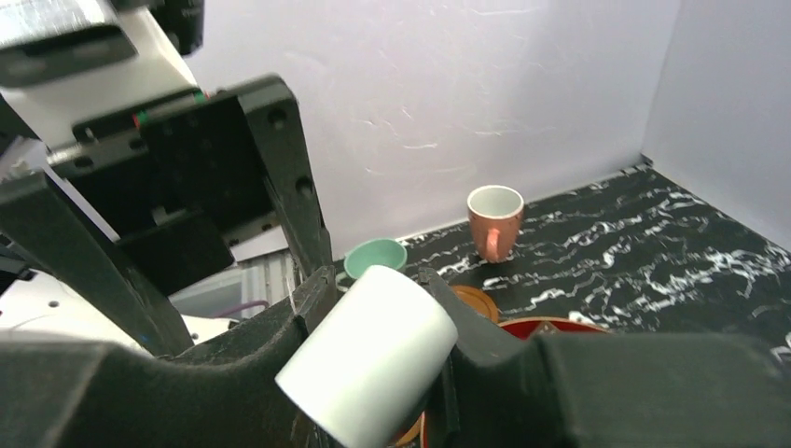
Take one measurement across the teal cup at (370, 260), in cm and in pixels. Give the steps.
True span ~ 9.7 cm
Edges: (344, 270), (405, 249)
Apparent span = sqrt((405 - 344)**2 + (270 - 249)**2) = 65 px
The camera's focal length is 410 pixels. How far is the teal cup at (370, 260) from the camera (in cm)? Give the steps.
Depth = focal length * true span / apparent span = 410 * 9.7 / 65 = 61.2 cm
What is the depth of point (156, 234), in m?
0.178
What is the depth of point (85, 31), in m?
0.117
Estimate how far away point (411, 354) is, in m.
0.082
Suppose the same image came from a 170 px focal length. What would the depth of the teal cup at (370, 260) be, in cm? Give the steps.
Depth = focal length * true span / apparent span = 170 * 9.7 / 65 = 25.4 cm
